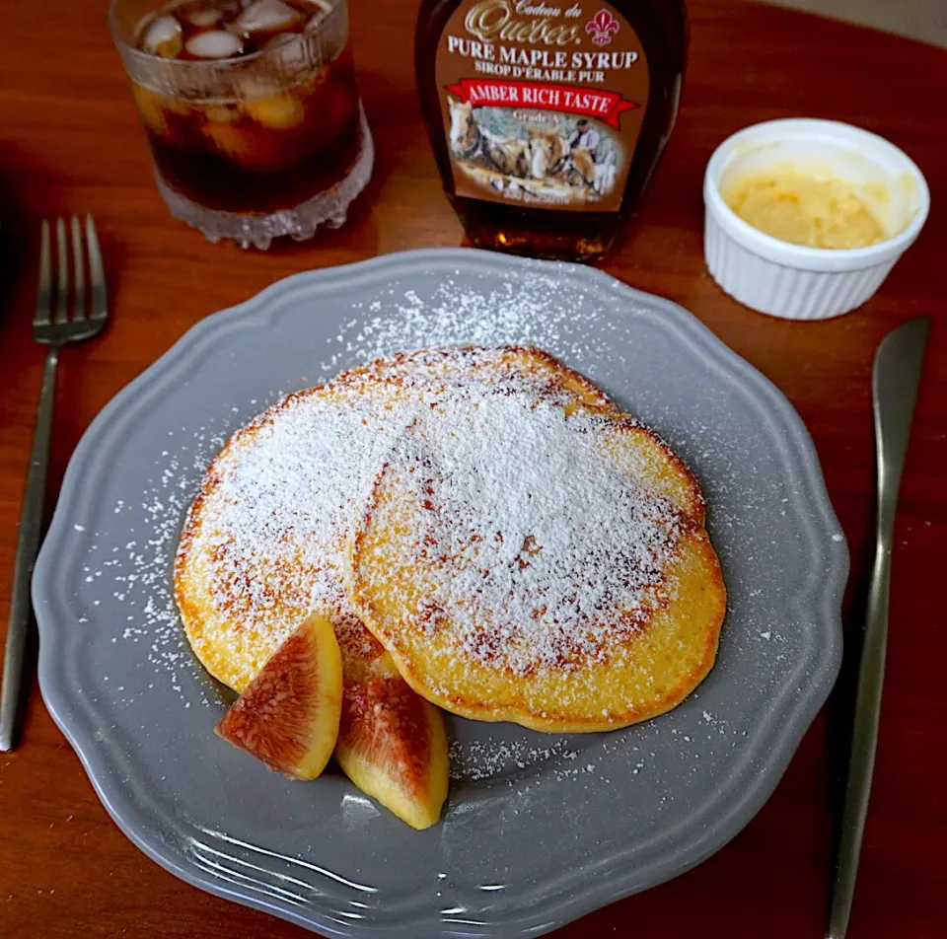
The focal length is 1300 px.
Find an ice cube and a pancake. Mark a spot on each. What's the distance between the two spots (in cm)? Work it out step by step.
Ice cube: at (214, 44), depth ≈ 46.1 cm
Pancake: at (317, 500), depth ≈ 41.9 cm
Offset in the image plane ≈ 16.5 cm
Depth offset = 46.1 - 41.9 = 4.2 cm
Distance = √(offset in the image plane² + depth offset²) = √(16.5² + 4.2²) = 17.0 cm
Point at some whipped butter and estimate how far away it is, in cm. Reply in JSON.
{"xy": [804, 207], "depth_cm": 48.4}
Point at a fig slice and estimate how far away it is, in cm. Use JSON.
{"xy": [292, 703], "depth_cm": 37.8}
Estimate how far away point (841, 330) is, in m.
0.488
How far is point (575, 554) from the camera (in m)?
0.405
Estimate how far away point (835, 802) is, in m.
0.387
